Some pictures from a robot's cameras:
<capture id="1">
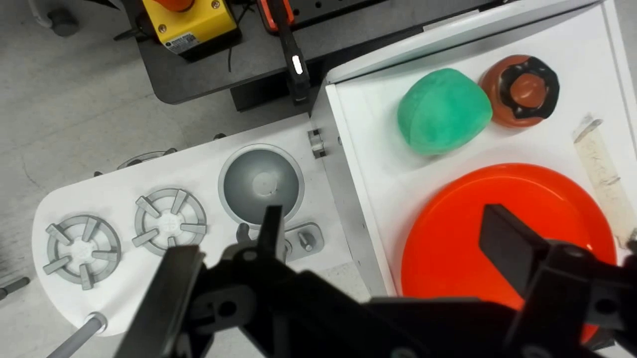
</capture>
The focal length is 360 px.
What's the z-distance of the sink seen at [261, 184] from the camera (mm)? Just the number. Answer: 731
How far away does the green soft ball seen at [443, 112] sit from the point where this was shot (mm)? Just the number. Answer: 259
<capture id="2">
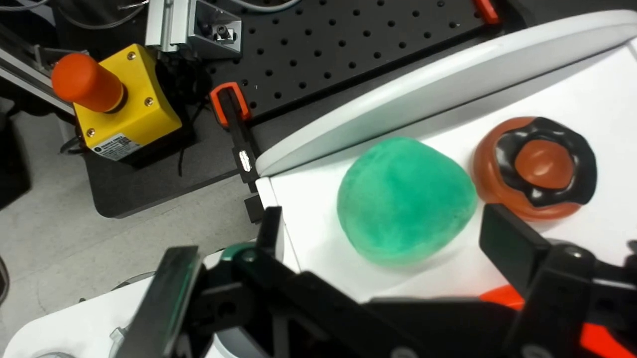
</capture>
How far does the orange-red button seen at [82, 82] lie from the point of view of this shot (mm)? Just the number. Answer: 267
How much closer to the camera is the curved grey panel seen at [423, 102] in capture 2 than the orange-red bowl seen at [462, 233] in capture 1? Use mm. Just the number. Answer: 117
